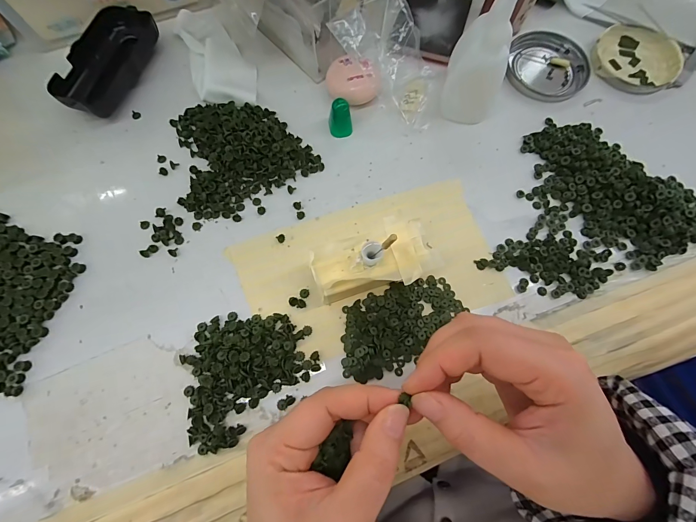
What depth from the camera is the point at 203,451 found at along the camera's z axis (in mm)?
215

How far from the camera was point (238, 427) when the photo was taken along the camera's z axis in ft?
0.721

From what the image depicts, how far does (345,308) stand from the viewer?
246 mm

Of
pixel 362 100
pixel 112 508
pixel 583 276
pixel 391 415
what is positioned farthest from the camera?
pixel 362 100

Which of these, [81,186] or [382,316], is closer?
[382,316]

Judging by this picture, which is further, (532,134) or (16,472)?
(532,134)

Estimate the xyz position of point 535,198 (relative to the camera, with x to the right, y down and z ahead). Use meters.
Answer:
(0.161, -0.054, 0.278)

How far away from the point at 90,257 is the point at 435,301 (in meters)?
0.271

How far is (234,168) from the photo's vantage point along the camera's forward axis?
0.890 feet

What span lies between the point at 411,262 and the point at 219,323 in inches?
5.80

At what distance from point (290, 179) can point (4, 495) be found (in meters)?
0.286

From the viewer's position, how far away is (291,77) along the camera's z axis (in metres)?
0.312

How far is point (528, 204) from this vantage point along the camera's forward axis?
27.8cm

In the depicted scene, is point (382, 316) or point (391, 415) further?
point (382, 316)

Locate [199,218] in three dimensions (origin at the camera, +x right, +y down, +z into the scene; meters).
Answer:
(-0.122, -0.035, 0.266)

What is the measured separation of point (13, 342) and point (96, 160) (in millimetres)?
155

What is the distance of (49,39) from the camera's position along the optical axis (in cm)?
30.7

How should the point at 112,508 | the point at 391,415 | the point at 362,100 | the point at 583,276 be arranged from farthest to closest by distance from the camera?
the point at 362,100
the point at 583,276
the point at 112,508
the point at 391,415

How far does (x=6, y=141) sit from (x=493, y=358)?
41.2 centimetres

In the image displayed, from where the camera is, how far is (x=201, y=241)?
0.857 feet

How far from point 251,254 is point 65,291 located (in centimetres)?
13.9

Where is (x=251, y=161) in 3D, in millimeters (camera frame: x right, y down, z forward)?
(-82, -84, 273)

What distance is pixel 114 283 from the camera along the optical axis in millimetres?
247
